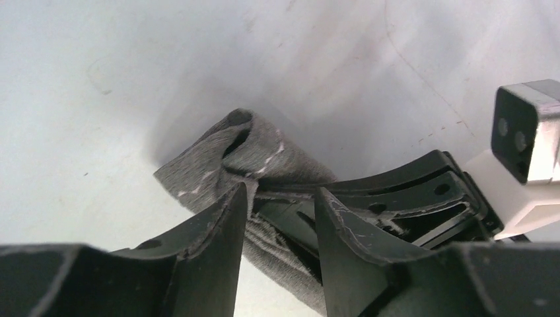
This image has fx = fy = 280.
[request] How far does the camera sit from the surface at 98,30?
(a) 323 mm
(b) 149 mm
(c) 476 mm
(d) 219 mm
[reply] b
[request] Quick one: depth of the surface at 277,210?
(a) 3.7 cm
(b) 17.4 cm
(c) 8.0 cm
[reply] b
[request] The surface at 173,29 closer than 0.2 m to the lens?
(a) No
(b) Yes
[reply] b
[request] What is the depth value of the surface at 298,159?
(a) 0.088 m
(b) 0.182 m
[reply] b
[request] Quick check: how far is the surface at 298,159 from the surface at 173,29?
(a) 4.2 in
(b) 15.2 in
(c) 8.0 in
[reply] a
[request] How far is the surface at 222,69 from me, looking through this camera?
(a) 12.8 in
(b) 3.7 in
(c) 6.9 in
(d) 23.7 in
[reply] c
